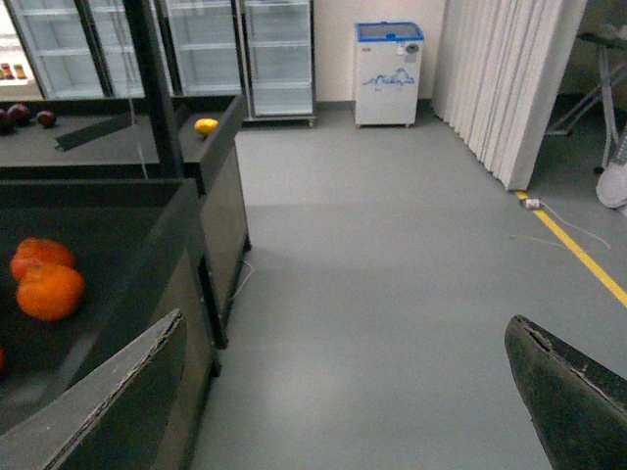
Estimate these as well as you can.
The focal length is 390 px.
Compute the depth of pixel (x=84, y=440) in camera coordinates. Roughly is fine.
6 cm

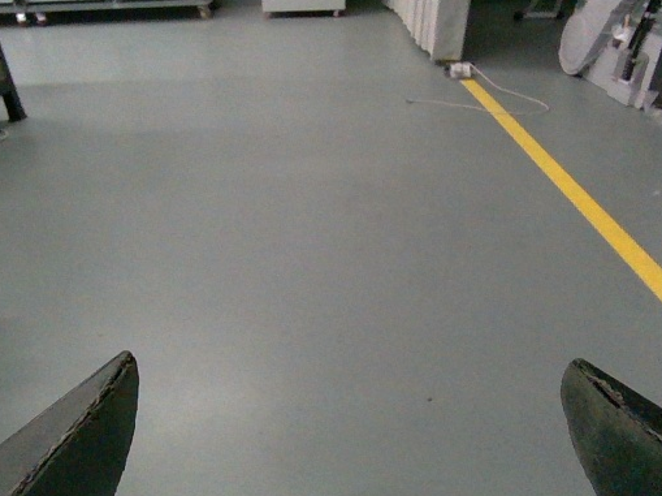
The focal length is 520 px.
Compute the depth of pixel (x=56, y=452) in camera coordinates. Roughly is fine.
7 cm

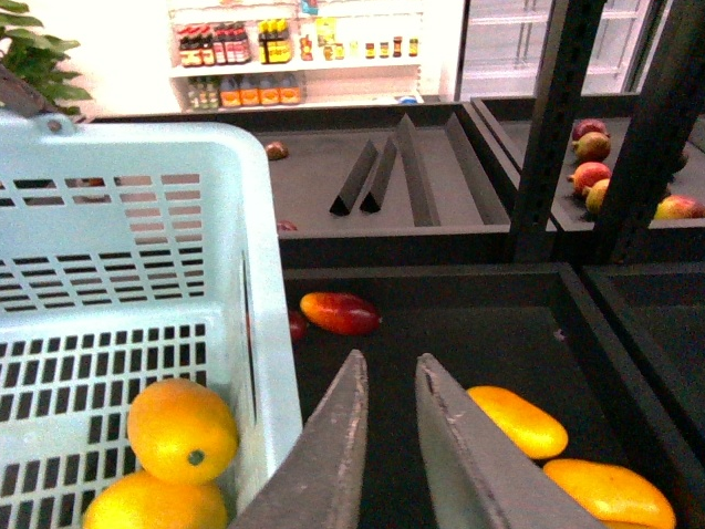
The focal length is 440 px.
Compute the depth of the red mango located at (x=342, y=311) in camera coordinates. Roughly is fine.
66 cm

